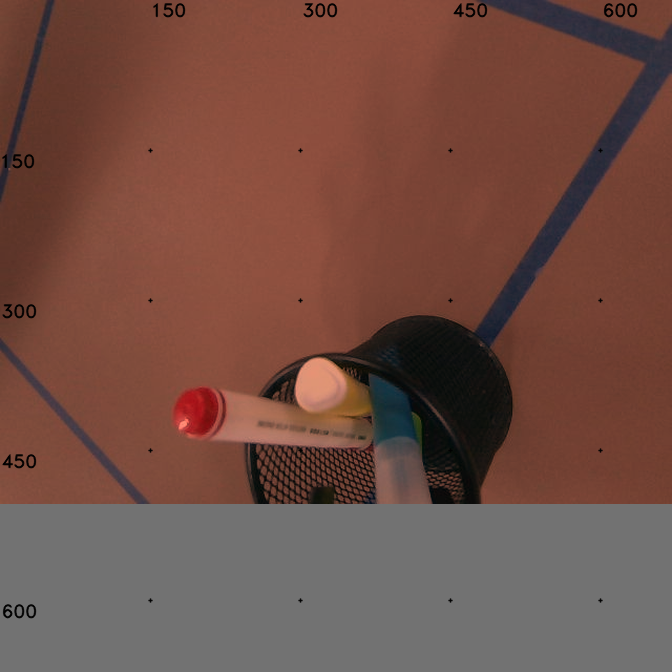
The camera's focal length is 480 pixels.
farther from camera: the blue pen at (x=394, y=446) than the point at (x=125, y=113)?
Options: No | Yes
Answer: No
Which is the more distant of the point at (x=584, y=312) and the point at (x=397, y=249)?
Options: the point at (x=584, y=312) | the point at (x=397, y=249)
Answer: the point at (x=397, y=249)
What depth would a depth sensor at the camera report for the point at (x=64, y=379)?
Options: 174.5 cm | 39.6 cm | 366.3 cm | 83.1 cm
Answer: 39.6 cm
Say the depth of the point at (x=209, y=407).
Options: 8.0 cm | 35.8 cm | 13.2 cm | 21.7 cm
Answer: 13.2 cm
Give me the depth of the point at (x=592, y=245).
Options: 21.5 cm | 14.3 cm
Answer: 21.5 cm
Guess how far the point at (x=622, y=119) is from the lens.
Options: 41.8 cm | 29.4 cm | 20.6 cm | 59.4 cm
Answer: 20.6 cm
